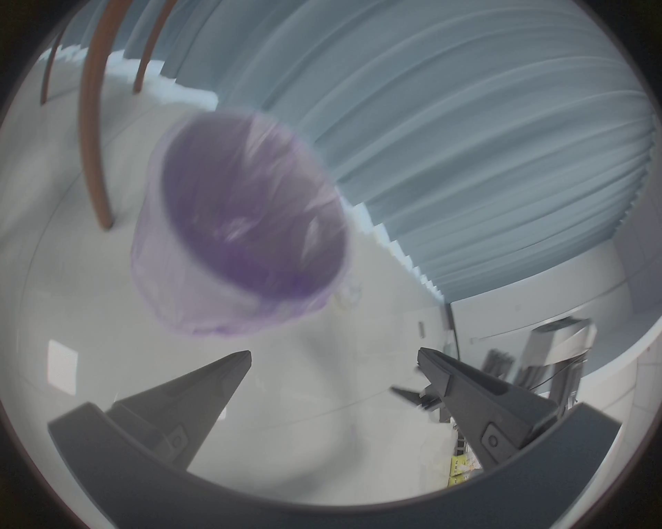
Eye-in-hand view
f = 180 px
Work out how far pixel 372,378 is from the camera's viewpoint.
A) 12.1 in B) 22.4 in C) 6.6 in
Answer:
B) 22.4 in
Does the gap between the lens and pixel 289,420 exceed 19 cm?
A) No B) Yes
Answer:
B) Yes
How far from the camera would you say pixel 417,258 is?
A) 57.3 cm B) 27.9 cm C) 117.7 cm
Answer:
C) 117.7 cm
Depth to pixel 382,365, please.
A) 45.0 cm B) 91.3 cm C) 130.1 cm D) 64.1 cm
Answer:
D) 64.1 cm
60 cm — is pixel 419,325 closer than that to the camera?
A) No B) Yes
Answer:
A) No
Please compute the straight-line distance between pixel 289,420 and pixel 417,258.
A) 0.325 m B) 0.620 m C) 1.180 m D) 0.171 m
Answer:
C) 1.180 m
